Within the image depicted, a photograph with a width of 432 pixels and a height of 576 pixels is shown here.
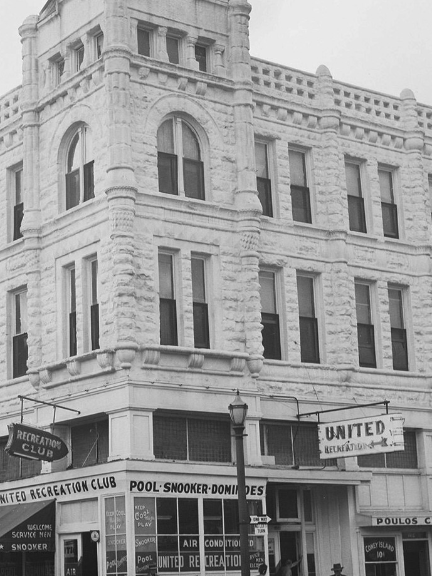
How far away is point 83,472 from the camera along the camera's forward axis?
27.3 m

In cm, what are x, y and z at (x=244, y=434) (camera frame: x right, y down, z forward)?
(58, 304, 2433)

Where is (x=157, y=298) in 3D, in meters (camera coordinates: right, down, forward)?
(-1.41, 0.25, 28.14)

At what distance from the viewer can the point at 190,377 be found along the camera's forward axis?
2810 centimetres

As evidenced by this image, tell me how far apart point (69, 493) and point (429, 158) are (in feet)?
50.2

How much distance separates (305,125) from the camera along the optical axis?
3294 centimetres

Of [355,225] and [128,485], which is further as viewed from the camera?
[355,225]

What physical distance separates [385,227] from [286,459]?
8082 millimetres

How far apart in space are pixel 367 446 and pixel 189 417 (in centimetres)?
430

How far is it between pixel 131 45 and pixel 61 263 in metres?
5.74

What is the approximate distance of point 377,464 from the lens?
105ft

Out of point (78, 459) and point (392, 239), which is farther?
point (392, 239)

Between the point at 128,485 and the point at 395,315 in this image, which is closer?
the point at 128,485

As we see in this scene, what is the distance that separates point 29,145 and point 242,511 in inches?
493

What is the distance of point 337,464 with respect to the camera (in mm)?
30578

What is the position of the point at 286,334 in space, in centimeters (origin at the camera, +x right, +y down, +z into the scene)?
(184, 122, 3082)

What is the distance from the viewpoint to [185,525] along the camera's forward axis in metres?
27.0

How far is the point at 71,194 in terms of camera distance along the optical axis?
30.4m

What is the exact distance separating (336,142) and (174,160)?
5.60 m

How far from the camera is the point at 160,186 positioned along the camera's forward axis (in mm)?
29430

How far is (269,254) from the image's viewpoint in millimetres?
30975
